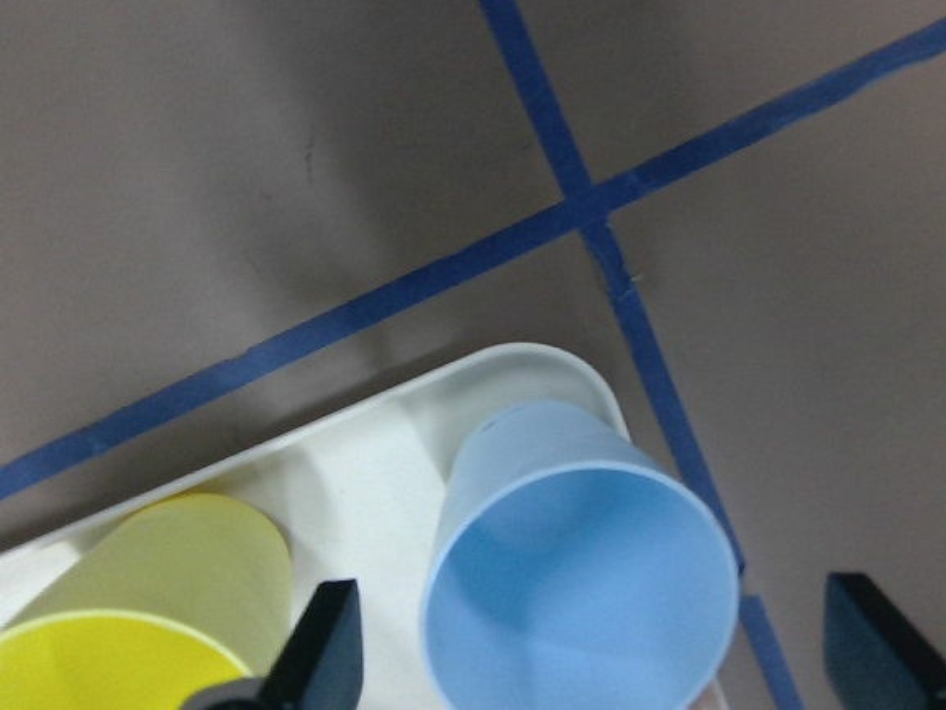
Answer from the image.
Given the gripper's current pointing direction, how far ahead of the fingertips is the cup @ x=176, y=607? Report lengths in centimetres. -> I'd say 2.1 centimetres.
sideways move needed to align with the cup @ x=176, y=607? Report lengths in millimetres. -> Roughly 98 millimetres left for the cup @ x=176, y=607.
